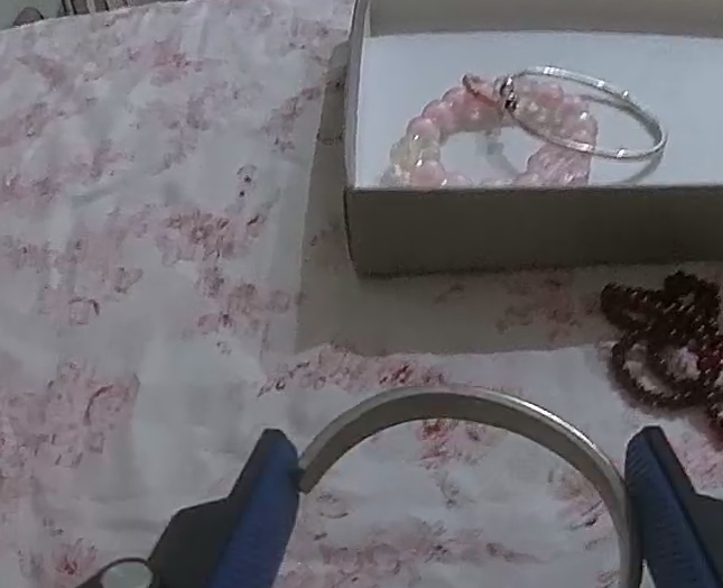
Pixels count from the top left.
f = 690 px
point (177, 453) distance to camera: 7.2 in
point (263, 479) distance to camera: 3.9 in
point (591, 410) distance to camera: 7.1 in
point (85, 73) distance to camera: 14.1 in
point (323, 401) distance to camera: 7.5 in
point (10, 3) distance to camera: 45.3 in
